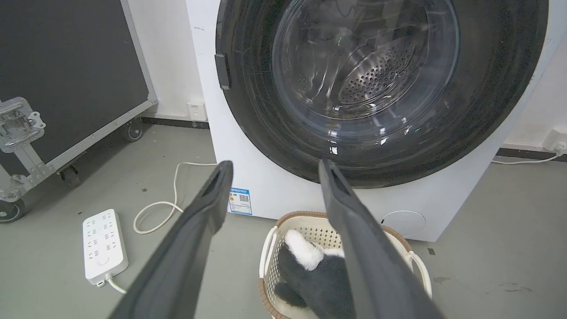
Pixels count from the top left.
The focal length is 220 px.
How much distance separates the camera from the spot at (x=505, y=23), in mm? 279 mm, roughly.
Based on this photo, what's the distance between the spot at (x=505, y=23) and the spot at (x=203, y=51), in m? The distance is about 0.475 m.
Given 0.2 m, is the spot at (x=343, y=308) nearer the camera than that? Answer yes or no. No
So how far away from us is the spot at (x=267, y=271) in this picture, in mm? Looks like 428 mm.
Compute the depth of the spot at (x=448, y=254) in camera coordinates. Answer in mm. The depth is 598 mm.
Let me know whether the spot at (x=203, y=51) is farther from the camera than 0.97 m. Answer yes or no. No
